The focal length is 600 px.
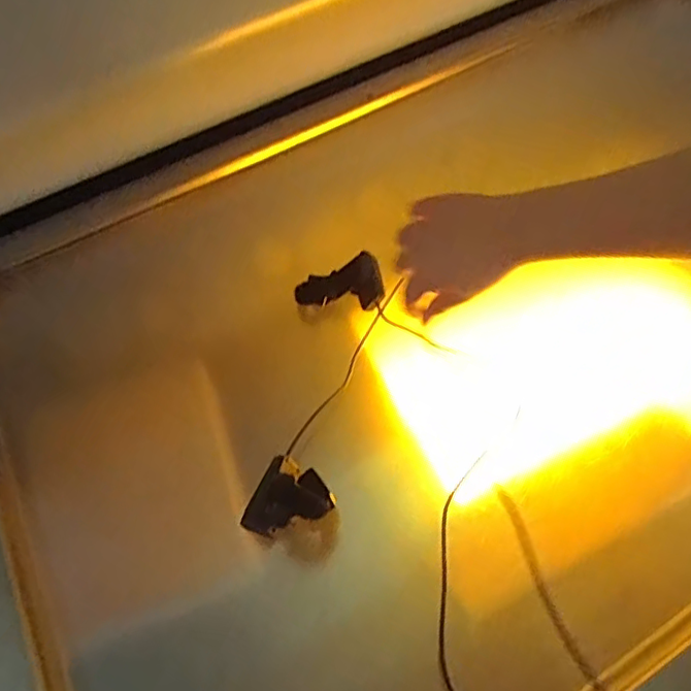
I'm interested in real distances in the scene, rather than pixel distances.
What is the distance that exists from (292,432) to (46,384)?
34.9cm

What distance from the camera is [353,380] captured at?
3.025 feet

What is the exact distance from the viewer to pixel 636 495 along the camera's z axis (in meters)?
0.575

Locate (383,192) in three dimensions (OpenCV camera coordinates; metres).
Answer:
(0.065, -0.263, 1.033)

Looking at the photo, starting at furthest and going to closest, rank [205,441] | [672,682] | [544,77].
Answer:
[544,77], [205,441], [672,682]

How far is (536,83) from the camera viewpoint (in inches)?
45.59

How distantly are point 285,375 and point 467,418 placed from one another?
328 millimetres

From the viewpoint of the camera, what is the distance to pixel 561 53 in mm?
1124

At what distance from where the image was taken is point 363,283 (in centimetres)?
68.3

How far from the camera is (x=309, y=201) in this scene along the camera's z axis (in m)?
0.962

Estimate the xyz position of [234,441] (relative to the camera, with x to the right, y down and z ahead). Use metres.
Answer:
(-0.165, 0.144, 0.897)

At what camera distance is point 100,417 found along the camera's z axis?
85.6cm

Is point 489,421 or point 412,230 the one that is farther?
point 489,421

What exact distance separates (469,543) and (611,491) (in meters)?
0.217

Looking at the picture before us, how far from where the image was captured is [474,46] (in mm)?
969

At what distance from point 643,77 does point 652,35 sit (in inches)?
4.79

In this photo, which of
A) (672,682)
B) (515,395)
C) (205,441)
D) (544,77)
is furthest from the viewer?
(544,77)

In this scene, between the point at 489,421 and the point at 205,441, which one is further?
the point at 489,421

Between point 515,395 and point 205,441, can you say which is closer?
point 205,441

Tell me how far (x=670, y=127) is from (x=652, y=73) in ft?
0.620

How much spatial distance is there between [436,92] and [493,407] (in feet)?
1.748

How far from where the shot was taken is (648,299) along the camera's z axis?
933 millimetres

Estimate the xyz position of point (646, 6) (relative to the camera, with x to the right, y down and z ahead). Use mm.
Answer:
(503, -567, 1008)
